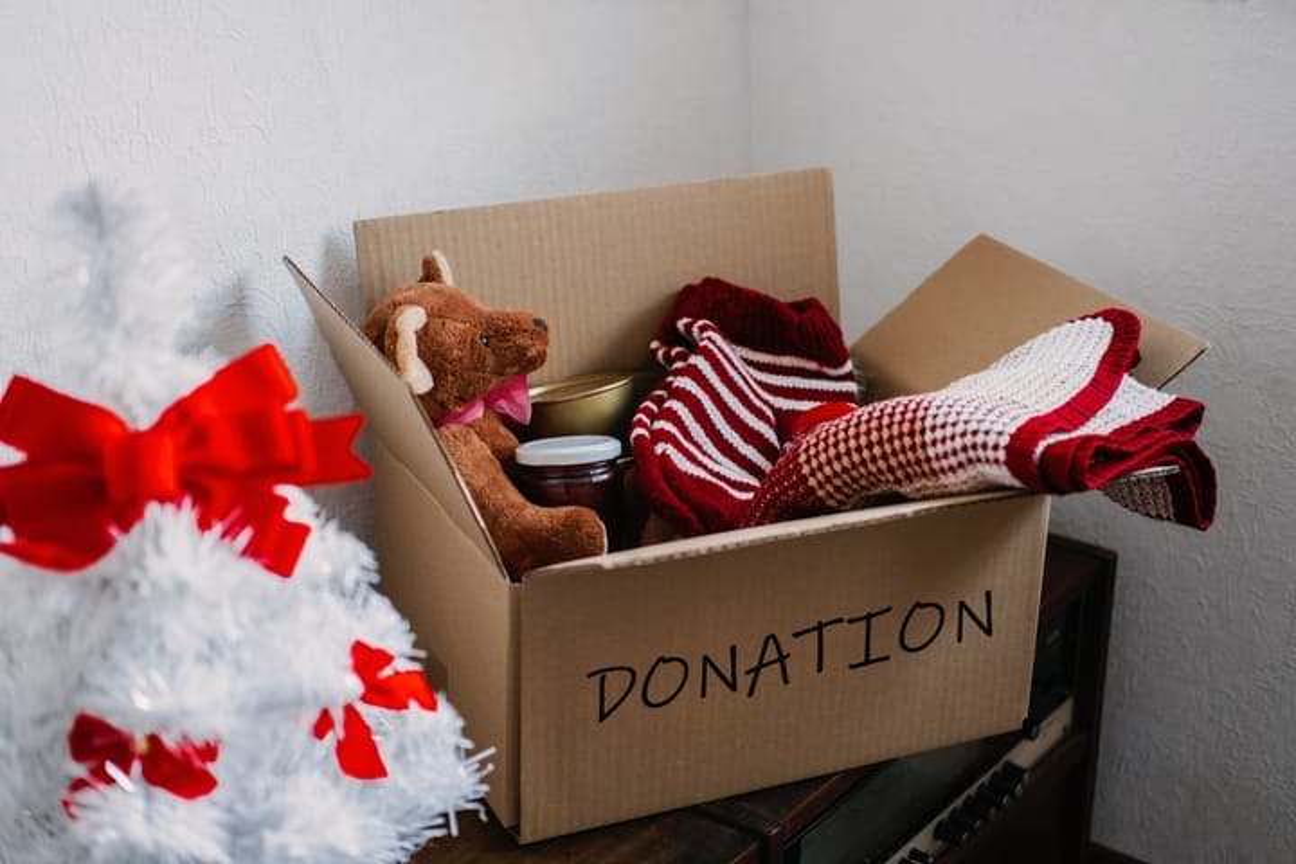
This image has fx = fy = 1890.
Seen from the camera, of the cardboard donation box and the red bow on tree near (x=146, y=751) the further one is the cardboard donation box.
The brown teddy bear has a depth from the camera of 132 cm.
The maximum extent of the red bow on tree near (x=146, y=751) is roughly 8 cm.
